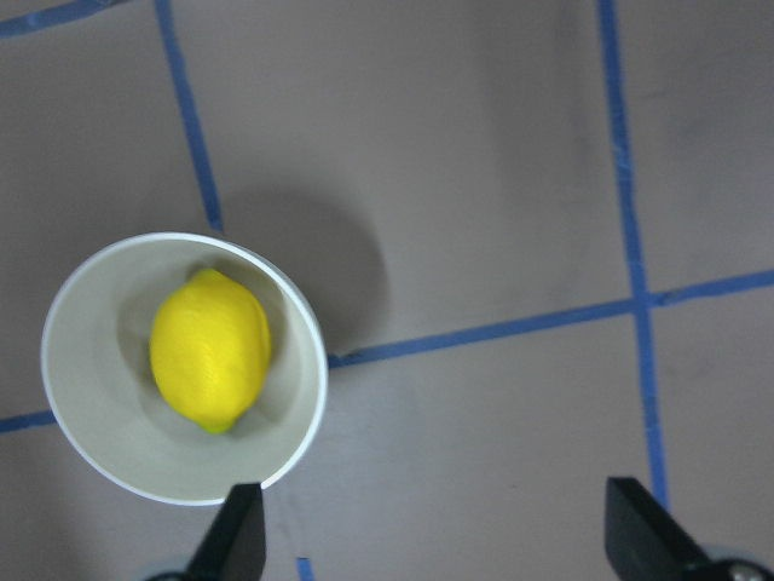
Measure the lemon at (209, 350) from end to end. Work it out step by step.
Physical span ≈ 7.6 cm
Opposite edges: (165, 400), (256, 299)
Apparent span = √((256 - 165)² + (400 - 299)²) = 136 px
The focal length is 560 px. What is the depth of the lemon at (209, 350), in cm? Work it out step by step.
Depth = focal length · physical span / apparent span = 560 · 7.6 / 136 = 31.3 cm
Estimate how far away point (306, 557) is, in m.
0.390
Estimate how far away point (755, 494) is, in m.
0.365
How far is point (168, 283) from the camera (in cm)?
34.3
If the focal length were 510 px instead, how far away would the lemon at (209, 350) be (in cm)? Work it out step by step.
Depth = focal length · physical span / apparent span = 510 · 7.6 / 136 = 28.5 cm
